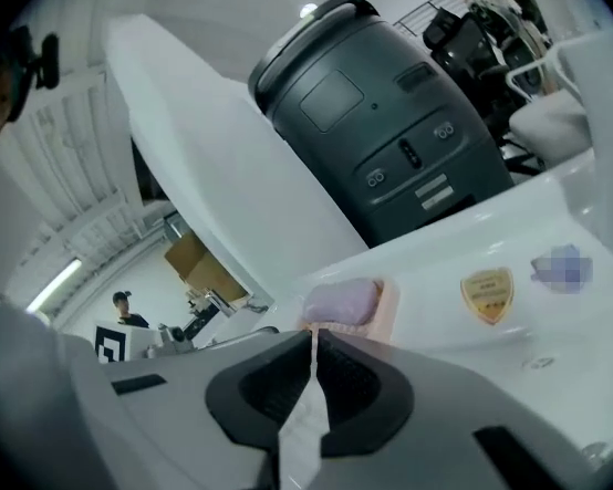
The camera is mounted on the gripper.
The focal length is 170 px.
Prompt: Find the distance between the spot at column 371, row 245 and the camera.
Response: Roughly 52.4 cm.

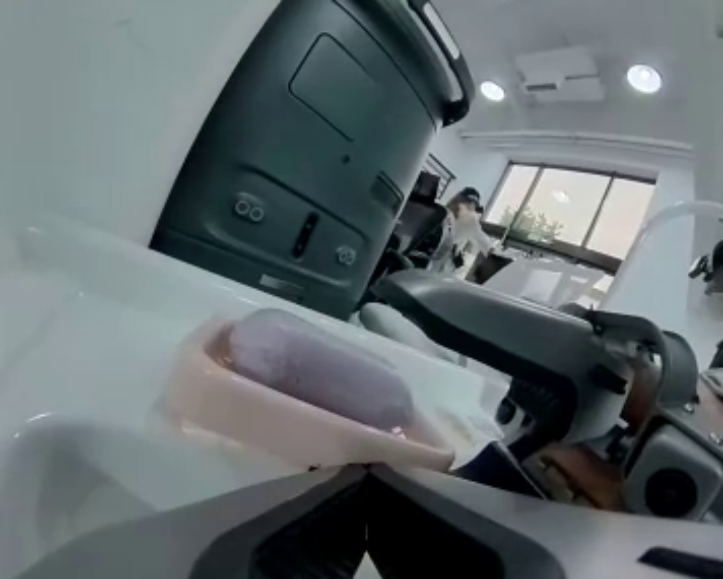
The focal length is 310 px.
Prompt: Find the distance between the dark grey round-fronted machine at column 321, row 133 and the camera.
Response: Roughly 48.3 cm.

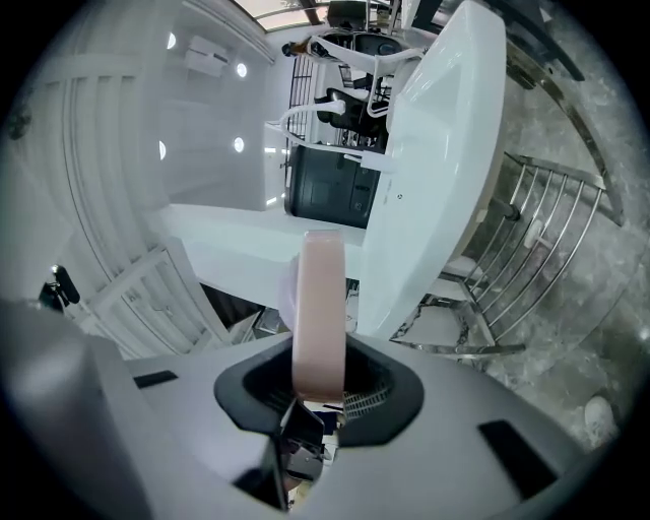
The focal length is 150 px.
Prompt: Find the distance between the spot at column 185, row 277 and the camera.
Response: Roughly 148.7 cm.

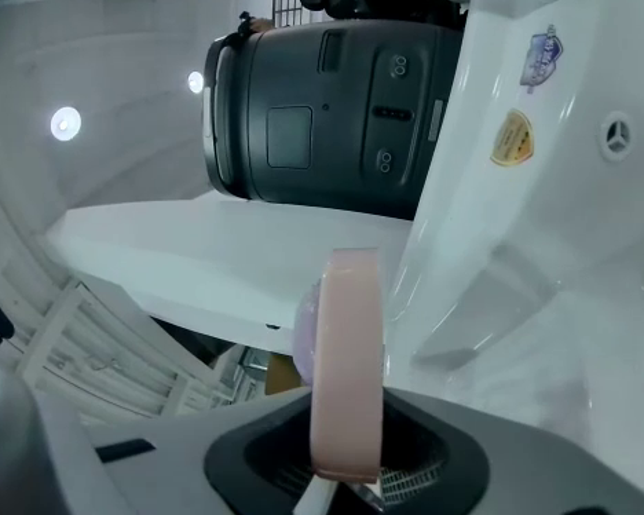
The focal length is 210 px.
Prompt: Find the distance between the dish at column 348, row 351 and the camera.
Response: Roughly 7.8 cm.

